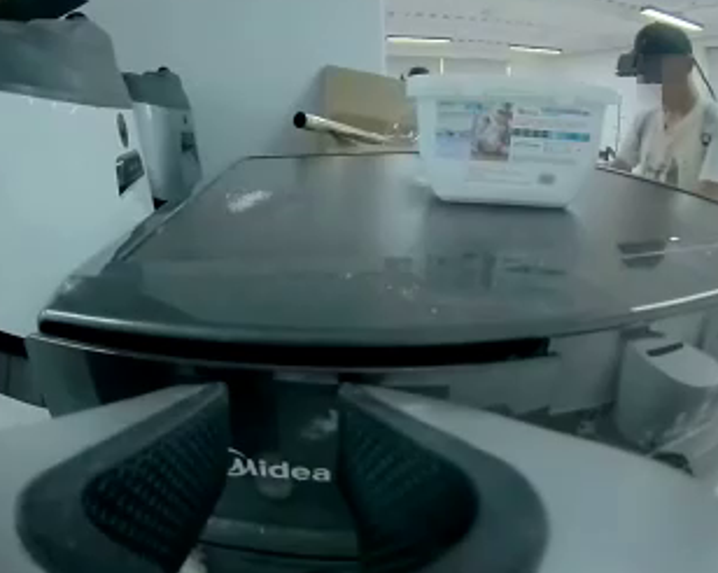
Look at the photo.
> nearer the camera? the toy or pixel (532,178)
I can't tell, because I don't see any toy.
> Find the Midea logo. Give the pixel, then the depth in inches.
(280,469), 5.1 inches
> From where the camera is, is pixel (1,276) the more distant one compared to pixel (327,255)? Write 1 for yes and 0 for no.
1
